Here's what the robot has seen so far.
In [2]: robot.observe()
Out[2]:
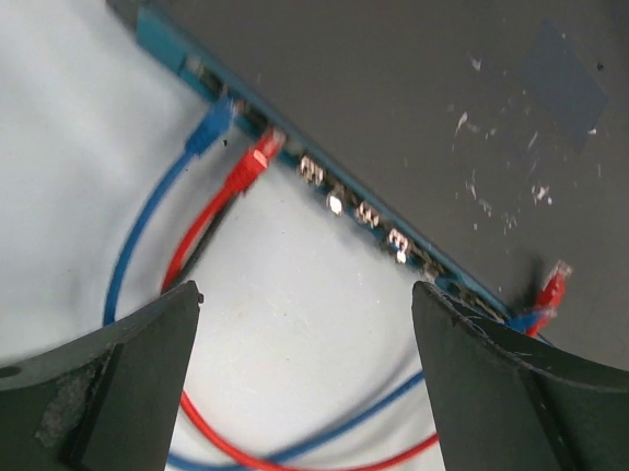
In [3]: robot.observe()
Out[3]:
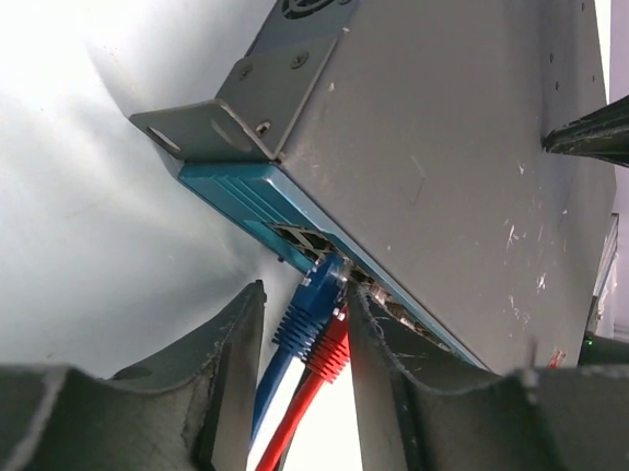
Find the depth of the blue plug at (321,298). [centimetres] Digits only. 14.4
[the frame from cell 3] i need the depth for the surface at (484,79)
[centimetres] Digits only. 19.1
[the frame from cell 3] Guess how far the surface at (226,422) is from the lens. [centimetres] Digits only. 8.5
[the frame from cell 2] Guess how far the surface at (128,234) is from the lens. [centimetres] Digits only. 22.4
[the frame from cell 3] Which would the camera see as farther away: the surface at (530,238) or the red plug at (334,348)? surface at (530,238)
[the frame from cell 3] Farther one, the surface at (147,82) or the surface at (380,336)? surface at (147,82)
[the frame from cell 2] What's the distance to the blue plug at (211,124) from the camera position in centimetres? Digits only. 20.2
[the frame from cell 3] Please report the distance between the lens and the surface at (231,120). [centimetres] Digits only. 9.6
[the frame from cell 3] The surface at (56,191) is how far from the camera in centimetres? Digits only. 10.8
